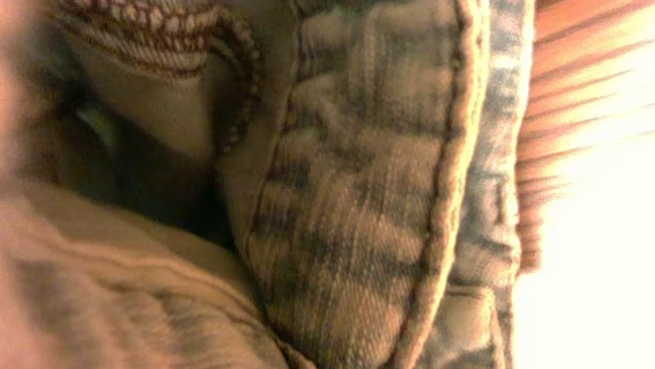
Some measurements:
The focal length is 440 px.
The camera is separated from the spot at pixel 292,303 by 0.113m.
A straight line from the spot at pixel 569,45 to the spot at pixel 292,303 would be 0.098m long.
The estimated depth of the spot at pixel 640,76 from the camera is 0.109m.
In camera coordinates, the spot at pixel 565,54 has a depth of 0.115m.
